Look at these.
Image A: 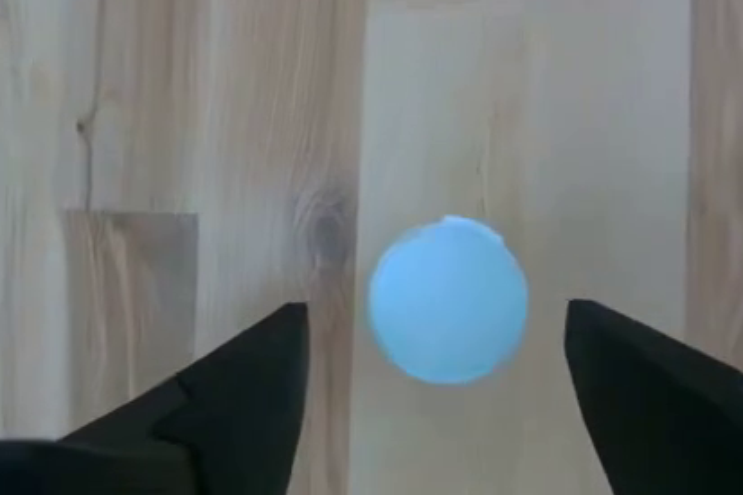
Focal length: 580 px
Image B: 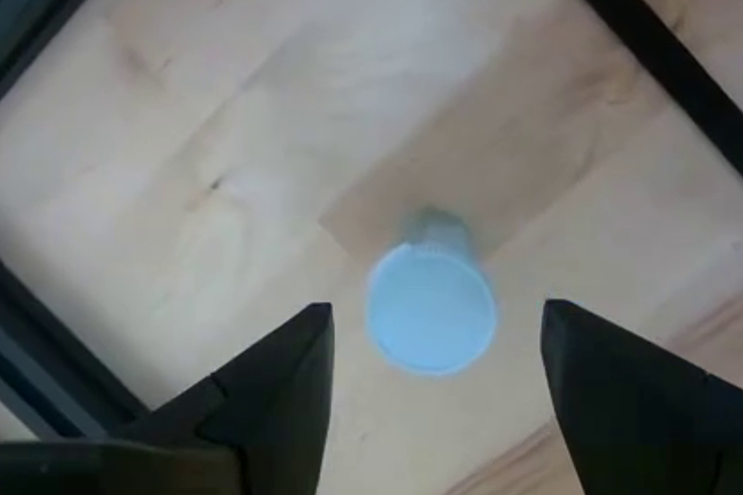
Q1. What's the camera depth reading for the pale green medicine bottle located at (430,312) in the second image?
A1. about 11.9 cm

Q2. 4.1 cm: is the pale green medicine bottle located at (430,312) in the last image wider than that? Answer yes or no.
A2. no

